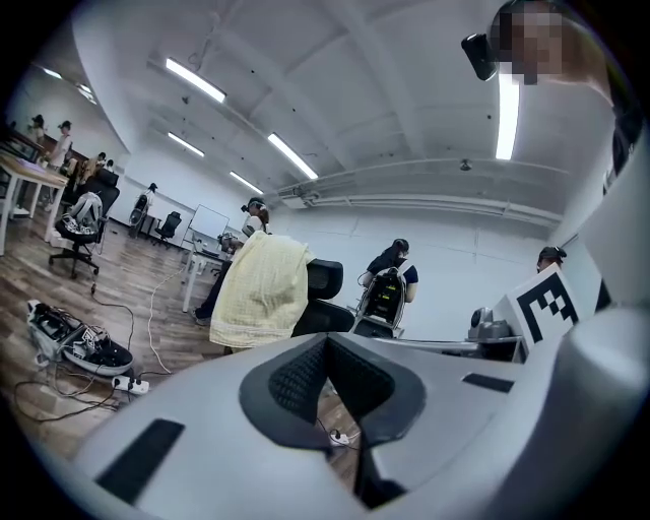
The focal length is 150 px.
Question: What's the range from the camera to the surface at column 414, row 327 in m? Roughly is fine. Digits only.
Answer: 2.1

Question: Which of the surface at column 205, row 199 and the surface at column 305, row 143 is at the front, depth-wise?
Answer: surface at column 305, row 143

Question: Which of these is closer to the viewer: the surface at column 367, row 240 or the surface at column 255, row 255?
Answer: surface at column 255, row 255

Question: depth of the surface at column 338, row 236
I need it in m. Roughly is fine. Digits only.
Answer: 3.6

